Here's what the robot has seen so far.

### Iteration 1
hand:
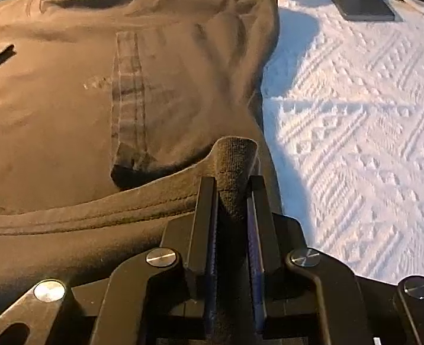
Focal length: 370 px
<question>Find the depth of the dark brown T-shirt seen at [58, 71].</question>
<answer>Roughly 0.310 m</answer>
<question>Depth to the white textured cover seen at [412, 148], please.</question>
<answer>Roughly 0.234 m</answer>
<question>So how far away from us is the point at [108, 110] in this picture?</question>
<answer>Roughly 0.274 m</answer>

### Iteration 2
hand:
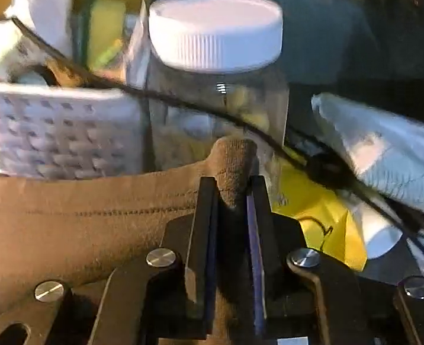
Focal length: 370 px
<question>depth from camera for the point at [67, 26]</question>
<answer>Roughly 0.181 m</answer>
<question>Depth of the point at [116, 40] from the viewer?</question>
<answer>Roughly 0.190 m</answer>
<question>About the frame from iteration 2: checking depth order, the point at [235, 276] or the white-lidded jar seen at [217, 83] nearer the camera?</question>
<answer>The point at [235, 276]</answer>
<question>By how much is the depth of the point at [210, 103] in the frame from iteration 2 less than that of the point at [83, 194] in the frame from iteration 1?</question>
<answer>0.068 m</answer>

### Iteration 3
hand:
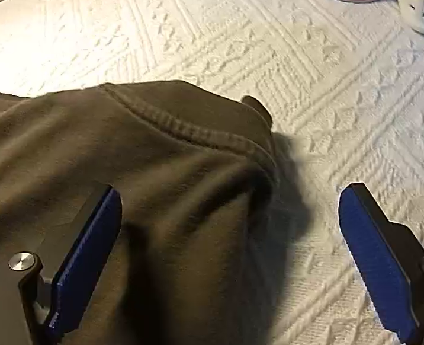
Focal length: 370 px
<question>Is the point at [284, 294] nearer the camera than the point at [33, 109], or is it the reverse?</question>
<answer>The point at [284, 294]</answer>
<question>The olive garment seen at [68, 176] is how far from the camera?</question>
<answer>Roughly 0.138 m</answer>
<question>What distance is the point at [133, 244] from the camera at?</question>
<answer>Roughly 0.125 m</answer>
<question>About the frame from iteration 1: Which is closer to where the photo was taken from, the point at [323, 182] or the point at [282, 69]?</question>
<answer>The point at [323, 182]</answer>
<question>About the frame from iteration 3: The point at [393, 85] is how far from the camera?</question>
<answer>Roughly 0.159 m</answer>

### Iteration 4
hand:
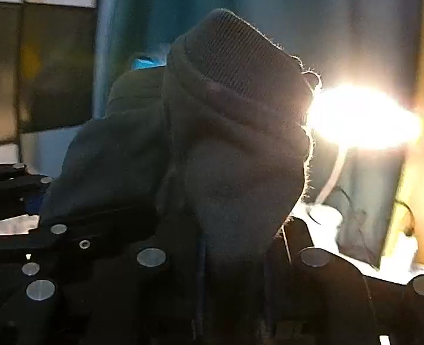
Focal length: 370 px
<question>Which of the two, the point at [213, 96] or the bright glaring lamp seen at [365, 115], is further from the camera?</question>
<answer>The bright glaring lamp seen at [365, 115]</answer>

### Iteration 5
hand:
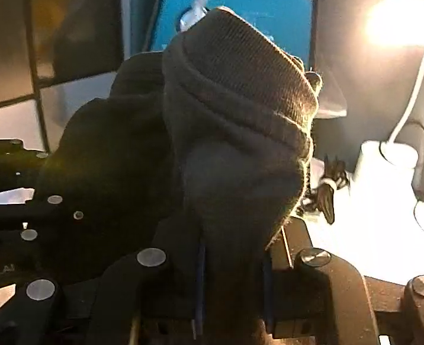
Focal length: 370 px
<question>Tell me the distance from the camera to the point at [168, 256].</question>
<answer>Roughly 0.082 m</answer>
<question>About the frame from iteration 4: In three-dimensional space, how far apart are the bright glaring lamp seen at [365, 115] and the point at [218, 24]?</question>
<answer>Roughly 0.389 m</answer>
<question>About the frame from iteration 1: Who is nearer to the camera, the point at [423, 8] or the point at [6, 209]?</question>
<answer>The point at [6, 209]</answer>
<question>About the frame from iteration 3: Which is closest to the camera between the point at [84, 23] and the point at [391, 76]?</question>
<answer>The point at [391, 76]</answer>
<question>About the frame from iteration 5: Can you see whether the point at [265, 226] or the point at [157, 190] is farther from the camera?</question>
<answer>The point at [157, 190]</answer>
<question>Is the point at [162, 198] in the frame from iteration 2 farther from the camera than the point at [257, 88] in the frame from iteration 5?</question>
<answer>Yes</answer>
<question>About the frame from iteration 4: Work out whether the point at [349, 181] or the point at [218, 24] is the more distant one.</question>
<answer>The point at [349, 181]</answer>
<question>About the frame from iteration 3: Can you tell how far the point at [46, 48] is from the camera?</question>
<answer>Roughly 0.226 m</answer>
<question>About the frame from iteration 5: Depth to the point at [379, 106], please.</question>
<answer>Roughly 0.492 m</answer>
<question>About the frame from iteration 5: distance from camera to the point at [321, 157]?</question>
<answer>Roughly 0.605 m</answer>
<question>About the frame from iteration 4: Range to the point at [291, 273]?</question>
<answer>Roughly 0.081 m</answer>
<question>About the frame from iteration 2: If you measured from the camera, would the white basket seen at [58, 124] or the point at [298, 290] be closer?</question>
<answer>The point at [298, 290]</answer>
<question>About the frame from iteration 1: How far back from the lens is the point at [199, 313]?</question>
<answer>Roughly 0.072 m</answer>
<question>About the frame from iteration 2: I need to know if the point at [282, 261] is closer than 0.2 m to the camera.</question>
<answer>Yes</answer>
